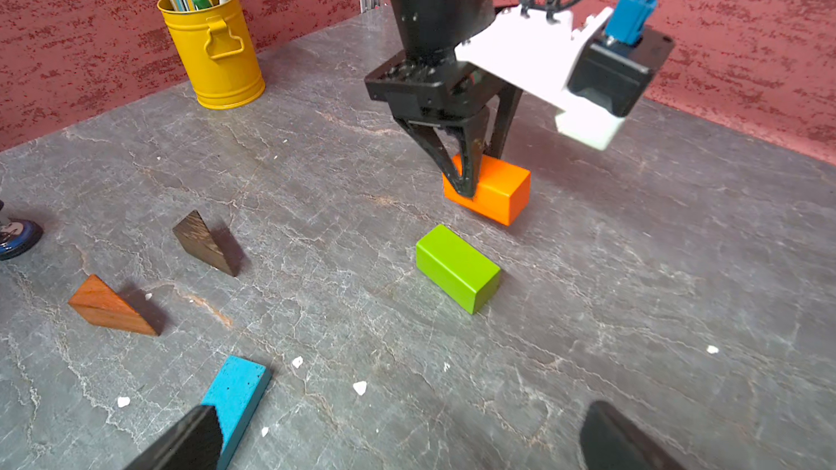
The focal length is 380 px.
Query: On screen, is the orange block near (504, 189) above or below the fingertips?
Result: above
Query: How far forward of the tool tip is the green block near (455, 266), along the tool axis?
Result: 6.7 inches
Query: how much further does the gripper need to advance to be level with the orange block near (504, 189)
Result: 7.2 inches
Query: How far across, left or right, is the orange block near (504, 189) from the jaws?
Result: right 2.9 inches
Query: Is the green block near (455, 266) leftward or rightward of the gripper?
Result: right
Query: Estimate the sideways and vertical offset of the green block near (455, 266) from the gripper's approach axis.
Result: right 1.7 inches, then down 2.6 inches
